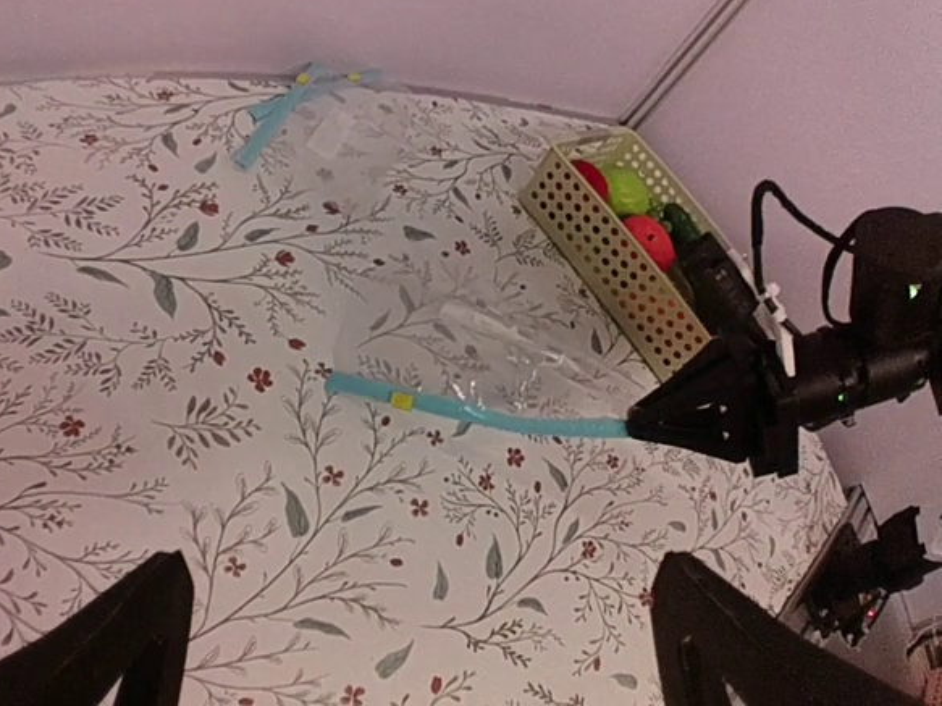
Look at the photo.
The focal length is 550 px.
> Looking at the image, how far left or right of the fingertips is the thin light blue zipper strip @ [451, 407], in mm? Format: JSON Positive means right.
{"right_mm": 22}
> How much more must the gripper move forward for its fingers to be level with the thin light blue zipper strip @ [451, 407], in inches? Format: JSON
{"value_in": 10.5}
